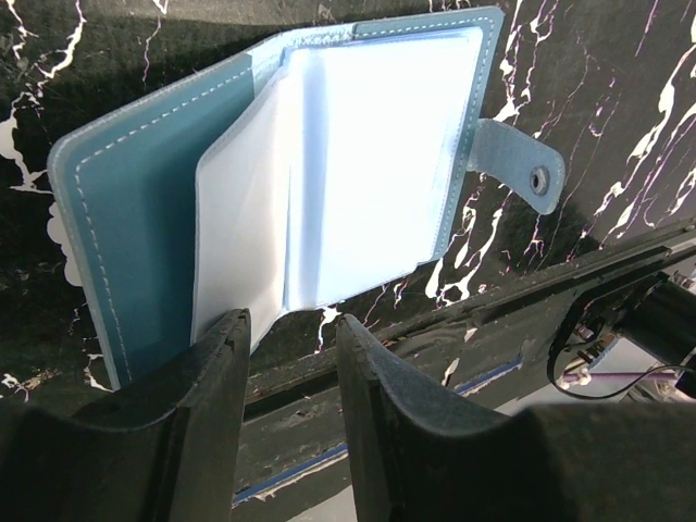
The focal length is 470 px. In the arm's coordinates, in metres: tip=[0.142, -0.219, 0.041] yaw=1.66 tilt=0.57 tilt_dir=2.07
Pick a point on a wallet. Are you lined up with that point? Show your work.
Wallet: pixel (244, 187)
Spot straight below the gripper: (262, 286)
Error right in the image ≈ -0.005 m
Error up in the image ≈ 0.041 m
Image right, in the arm's axes = (cos(yaw), sin(yaw)) = (cos(1.66), sin(1.66)) = (-0.089, 0.996)
Image up, in the arm's axes = (-sin(yaw), cos(yaw)) = (-0.996, -0.089)
Move = error right * image right + error up * image up = -0.005 * (-0.089, 0.996) + 0.041 * (-0.996, -0.089) = (-0.040, -0.009) m
New position = tip + move = (0.142, -0.219) + (-0.040, -0.009) = (0.102, -0.228) m
Distance to move = sqrt((-0.040)^2 + (-0.009)^2) = 0.041 m
Lined up (within 0.02 m)? 0.041 >= 0.02, so no
